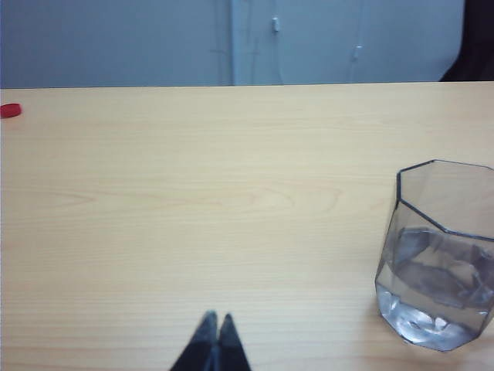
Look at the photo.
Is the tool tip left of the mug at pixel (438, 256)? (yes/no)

yes

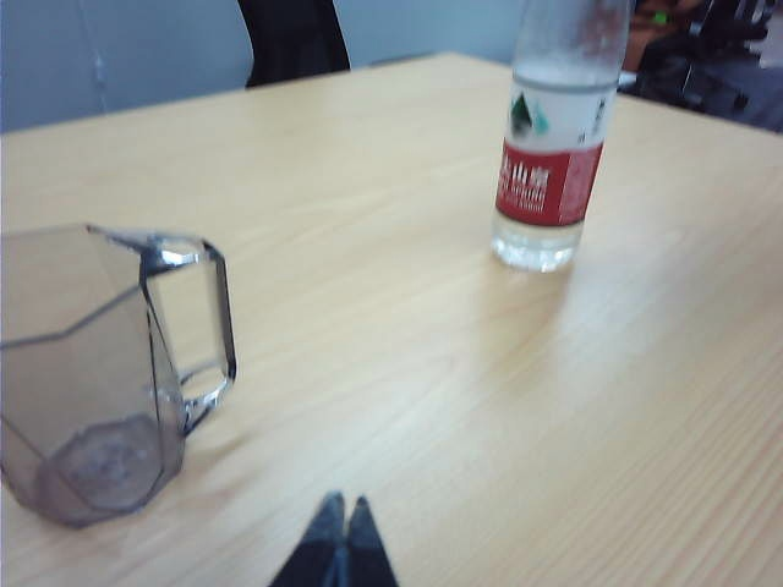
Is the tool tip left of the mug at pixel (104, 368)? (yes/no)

no

